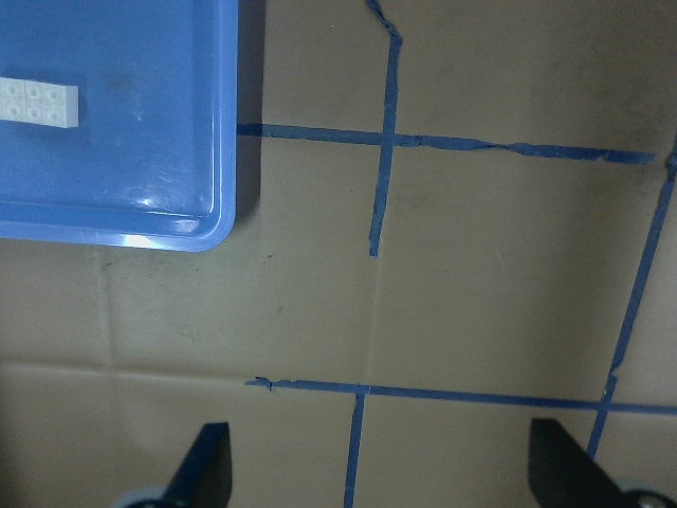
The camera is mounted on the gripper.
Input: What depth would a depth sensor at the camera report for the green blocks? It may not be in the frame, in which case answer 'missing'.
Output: missing
